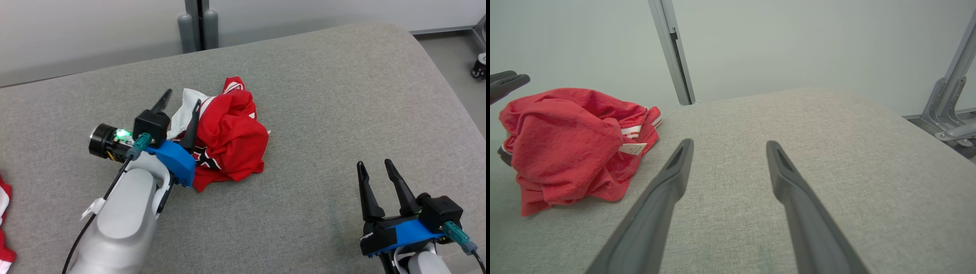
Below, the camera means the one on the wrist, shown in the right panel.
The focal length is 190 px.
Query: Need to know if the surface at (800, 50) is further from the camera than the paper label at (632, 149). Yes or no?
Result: Yes
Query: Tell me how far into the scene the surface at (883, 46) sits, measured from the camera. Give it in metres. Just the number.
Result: 0.599
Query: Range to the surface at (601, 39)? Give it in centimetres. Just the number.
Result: 56.2
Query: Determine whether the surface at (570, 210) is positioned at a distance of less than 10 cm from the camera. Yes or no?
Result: No
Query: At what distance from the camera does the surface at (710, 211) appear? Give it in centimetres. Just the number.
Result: 18.3
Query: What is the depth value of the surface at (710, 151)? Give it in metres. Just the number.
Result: 0.256
